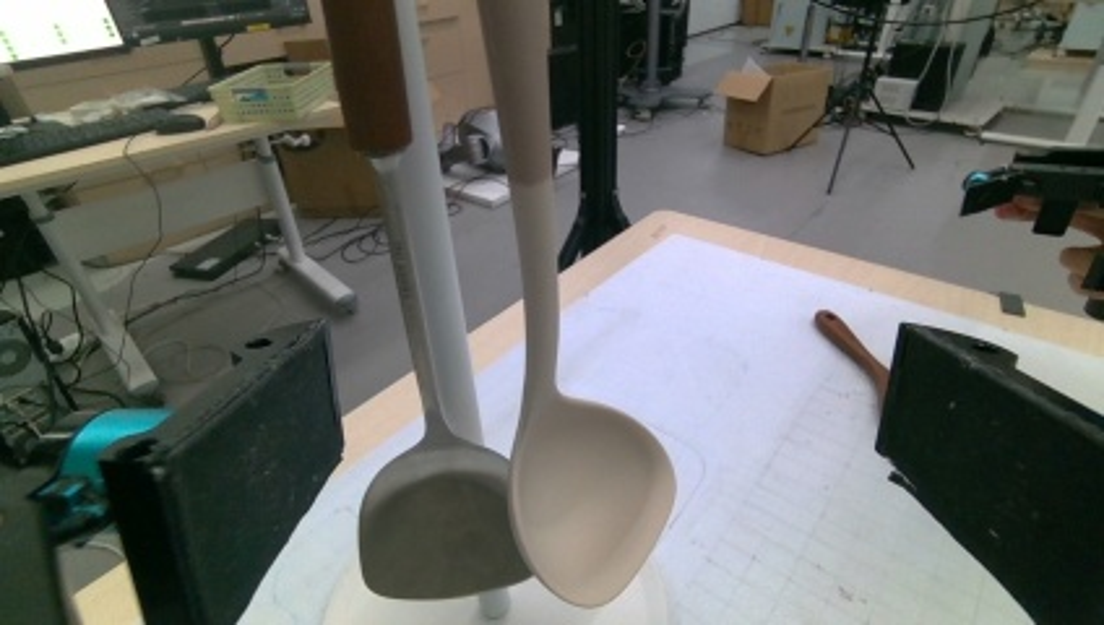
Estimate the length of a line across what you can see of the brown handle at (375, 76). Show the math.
True size ≈ 1.6 cm
Edge pixels: (337, 78), (402, 76)
Size in pixels = sqrt((402 - 337)^2 + (78 - 76)^2) = 65 px
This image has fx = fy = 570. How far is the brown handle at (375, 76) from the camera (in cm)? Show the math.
Distance from the camera = focal length * true size / size in pixels = 570 * 1.6 / 65 = 14.0 cm
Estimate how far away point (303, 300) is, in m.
1.858
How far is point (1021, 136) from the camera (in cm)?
286.2
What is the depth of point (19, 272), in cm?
207.7
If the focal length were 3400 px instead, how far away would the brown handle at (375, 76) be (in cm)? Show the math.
Distance from the camera = focal length * true size / size in pixels = 3400 * 1.6 / 65 = 83.7 cm
